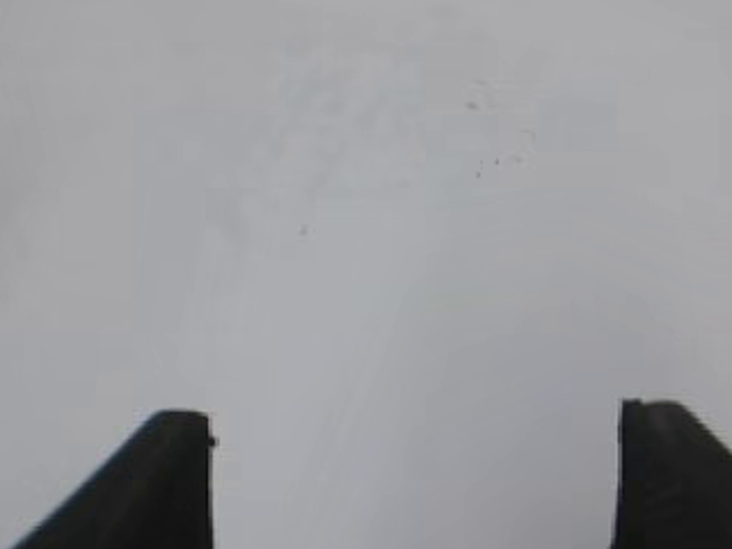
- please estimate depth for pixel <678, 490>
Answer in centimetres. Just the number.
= 9.7
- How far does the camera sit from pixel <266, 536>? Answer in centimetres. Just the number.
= 36.2
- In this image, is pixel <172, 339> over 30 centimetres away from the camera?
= yes
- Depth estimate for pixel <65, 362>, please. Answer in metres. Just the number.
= 0.402
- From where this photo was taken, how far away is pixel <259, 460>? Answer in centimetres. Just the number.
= 37.8
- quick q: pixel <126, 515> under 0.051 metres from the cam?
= no
